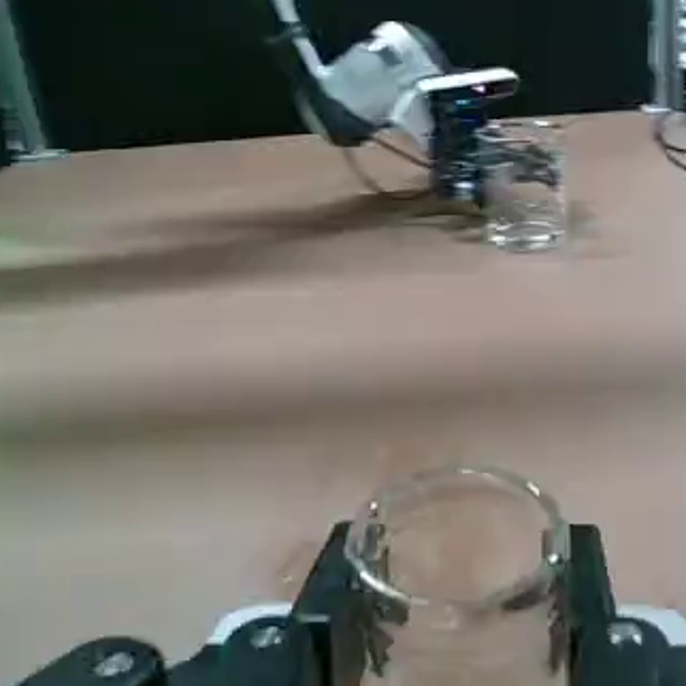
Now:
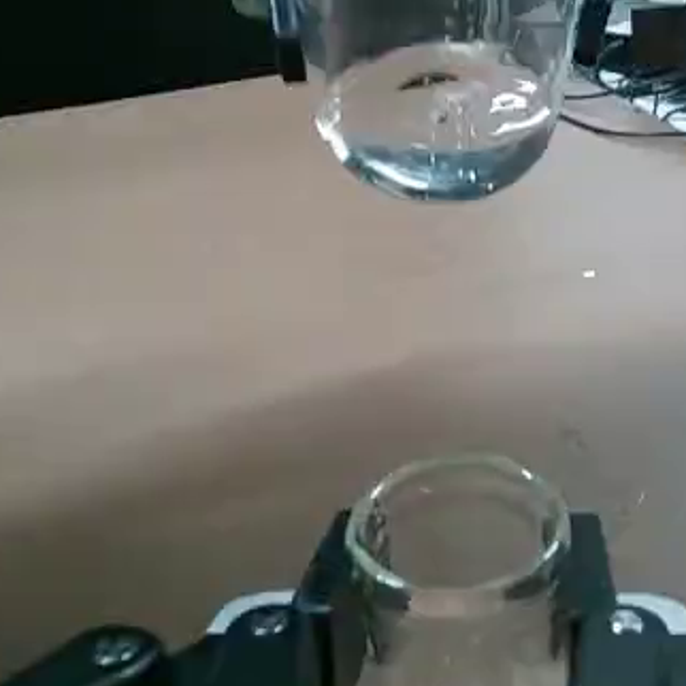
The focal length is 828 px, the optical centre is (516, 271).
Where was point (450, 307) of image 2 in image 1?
[535, 273]
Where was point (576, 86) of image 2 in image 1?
out of view
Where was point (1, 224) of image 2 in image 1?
[263, 201]
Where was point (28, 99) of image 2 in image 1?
[294, 125]
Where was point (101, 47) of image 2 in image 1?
hidden
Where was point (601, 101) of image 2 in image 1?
out of view
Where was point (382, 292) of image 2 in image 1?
[493, 260]
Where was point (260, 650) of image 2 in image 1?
on the gripper
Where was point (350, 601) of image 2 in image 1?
on the gripper
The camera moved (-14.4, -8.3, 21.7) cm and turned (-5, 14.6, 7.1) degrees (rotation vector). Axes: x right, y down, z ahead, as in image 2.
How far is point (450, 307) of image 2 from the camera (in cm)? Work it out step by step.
In image 1: (535, 273)
Lens distortion: small
With the camera's turn undone = (535, 273) rotated by (5, -14.6, -7.1) degrees = (316, 210)
Disparity in x = 316 - 450 = -134 px
Pixels from centre = 316 - 516 = -200 px
Depth = (focal length * move right - pixels from centre * move ahead) / disparity = (828 * (-14.4) - (-200) * 21.7) / (-134) = (-11923.2 - (-4340)) / (-134) = -7583.2 / (-134) = 56.6 cm
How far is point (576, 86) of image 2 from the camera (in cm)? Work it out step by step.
In image 1: out of view, so can't triangulate
Estimated depth: about 104.4 cm
